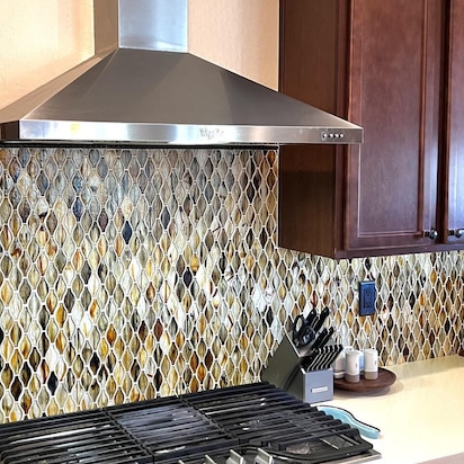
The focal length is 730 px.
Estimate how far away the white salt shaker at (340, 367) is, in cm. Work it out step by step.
Opposite edges: (342, 350), (340, 379)
Real size ≈ 9.7 cm
Apparent size = √((342 − 340)² + (379 − 350)²) = 29 px
Distance = focal length × real size ÷ apparent size = 730 × 9.7 ÷ 29 = 244.2 cm
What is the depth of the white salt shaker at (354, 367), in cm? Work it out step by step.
Opposite edges: (353, 349), (351, 382)
Real size ≈ 11.1 cm
Apparent size = √((353 − 351)² + (382 − 349)²) = 33 px
Distance = focal length × real size ÷ apparent size = 730 × 11.1 ÷ 33 = 245.5 cm
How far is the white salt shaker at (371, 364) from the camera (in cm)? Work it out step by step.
Opposite edges: (370, 348), (371, 380)
Real size ≈ 10.8 cm
Apparent size = √((371 − 370)² + (380 − 348)²) = 32 px
Distance = focal length × real size ÷ apparent size = 730 × 10.8 ÷ 32 = 246.4 cm
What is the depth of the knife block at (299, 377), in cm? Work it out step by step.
Opposite edges: (263, 368), (332, 399)
Real size ≈ 23.7 cm
Apparent size = √((332 − 263)² + (399 − 368)²) = 76 px
Distance = focal length × real size ÷ apparent size = 730 × 23.7 ÷ 76 = 227.6 cm
